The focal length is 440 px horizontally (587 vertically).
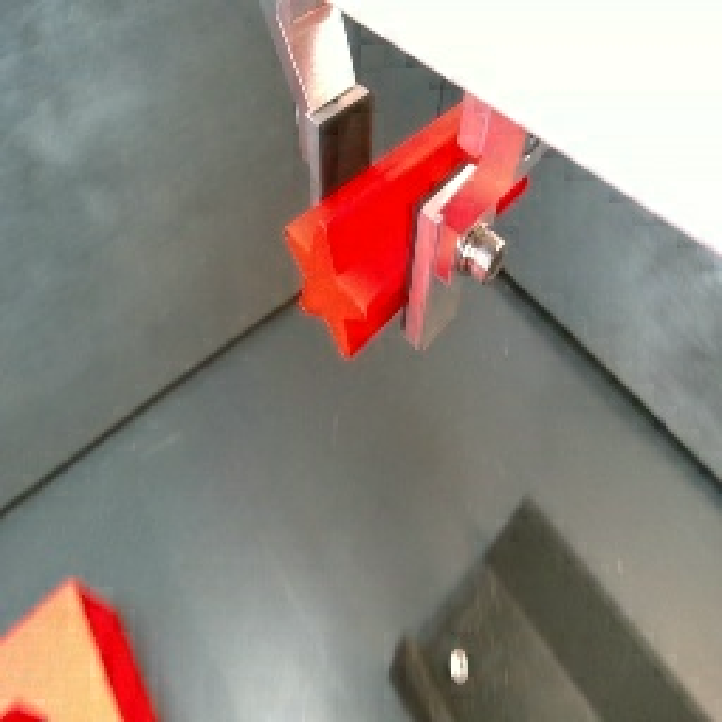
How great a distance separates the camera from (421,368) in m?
0.34

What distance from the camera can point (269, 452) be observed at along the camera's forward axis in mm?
308

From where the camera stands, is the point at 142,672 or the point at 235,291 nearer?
the point at 142,672

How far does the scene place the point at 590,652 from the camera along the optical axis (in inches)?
9.14

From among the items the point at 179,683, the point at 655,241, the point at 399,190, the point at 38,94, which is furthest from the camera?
the point at 655,241

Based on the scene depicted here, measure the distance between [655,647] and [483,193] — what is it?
0.25m

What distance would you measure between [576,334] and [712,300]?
82mm

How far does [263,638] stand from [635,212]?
1.087 feet

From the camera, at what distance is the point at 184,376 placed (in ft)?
1.09

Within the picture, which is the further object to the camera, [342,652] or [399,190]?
[342,652]

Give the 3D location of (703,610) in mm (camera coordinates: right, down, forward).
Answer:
(208, 110, 259)

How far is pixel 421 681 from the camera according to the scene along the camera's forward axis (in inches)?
7.39

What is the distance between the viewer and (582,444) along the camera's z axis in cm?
30.8

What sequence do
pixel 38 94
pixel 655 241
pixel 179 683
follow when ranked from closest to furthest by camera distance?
1. pixel 179 683
2. pixel 38 94
3. pixel 655 241

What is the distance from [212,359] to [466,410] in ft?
0.64

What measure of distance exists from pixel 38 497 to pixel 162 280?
0.450 ft

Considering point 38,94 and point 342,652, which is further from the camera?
point 38,94

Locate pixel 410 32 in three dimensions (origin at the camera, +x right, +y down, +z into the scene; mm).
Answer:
(11, -49, 86)

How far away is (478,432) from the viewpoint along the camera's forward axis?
1.026ft

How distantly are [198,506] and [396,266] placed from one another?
218mm

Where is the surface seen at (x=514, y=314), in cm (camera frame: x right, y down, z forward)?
(13.2, -3.0, 35.9)

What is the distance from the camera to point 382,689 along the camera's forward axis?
244 millimetres

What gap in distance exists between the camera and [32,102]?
0.896 feet
